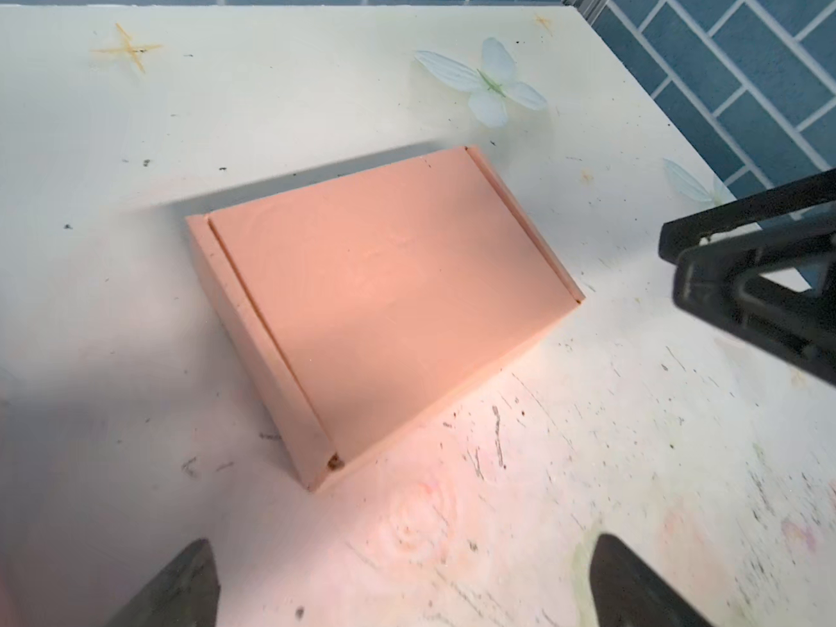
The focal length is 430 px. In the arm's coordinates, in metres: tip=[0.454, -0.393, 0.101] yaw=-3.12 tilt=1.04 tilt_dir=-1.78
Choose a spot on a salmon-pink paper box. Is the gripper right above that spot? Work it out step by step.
Salmon-pink paper box: pixel (384, 281)
Going straight down, the gripper lands at: (312, 569)
Offset right in the image ≈ 0.011 m
Offset up in the image ≈ 0.097 m
Image right, in the arm's axes = (cos(yaw), sin(yaw)) = (cos(-3.12), sin(-3.12)) = (-1.000, -0.022)
Image up, in the arm's axes = (-sin(yaw), cos(yaw)) = (0.022, -1.000)
Move = offset right · image right + offset up · image up = 0.011 · (-1.000, -0.022) + 0.097 · (0.022, -1.000) = (-0.009, -0.097) m
New position = tip + move = (0.454, -0.393) + (-0.009, -0.097) = (0.445, -0.490) m
Distance to move = √((-0.009)² + (-0.097)²) = 0.097 m
Lined up (within 0.02 m)? 0.097 ≥ 0.02, so no
